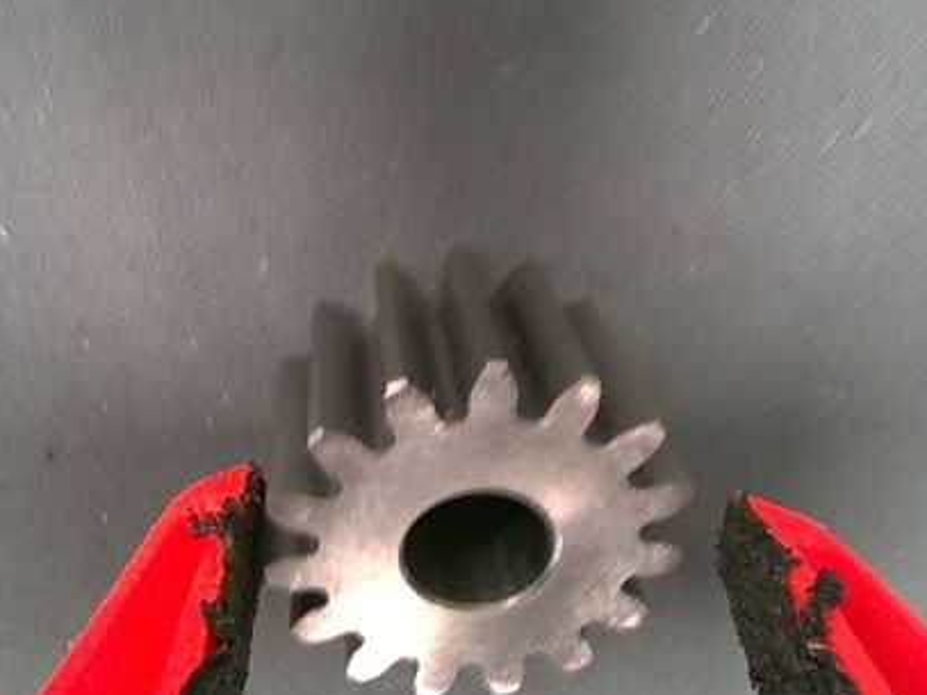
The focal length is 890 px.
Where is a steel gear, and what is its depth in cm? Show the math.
Position in the image: (518, 454)
Edge pixels: (273, 456), (687, 501)
Size in pixels = √((687 - 273)² + (501 - 456)²) = 416 px
Real size ≈ 4.0 cm
Depth = focal length · real size / size in pixels = 890 · 4.0 / 416 = 8.6 cm
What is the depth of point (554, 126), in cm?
9.2
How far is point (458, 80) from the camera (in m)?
0.089
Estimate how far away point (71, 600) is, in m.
0.115
